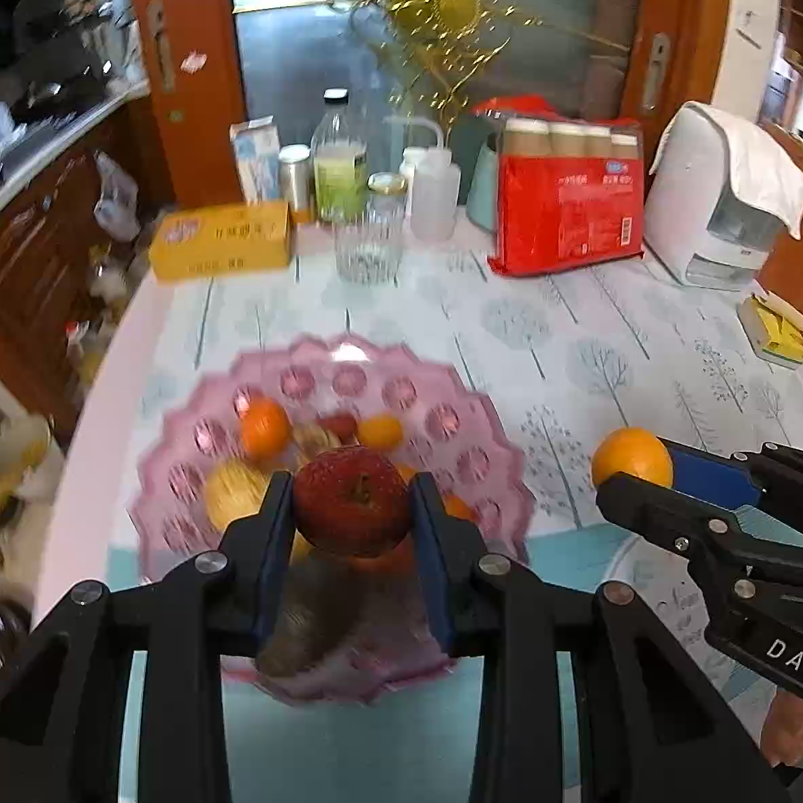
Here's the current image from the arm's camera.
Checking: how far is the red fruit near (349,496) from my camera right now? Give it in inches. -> 4
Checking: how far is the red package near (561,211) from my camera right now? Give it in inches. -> 17
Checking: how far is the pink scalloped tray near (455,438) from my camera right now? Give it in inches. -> 13
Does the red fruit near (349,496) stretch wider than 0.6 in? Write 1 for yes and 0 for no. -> 1
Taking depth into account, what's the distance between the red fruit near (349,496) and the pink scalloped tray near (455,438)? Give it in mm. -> 229
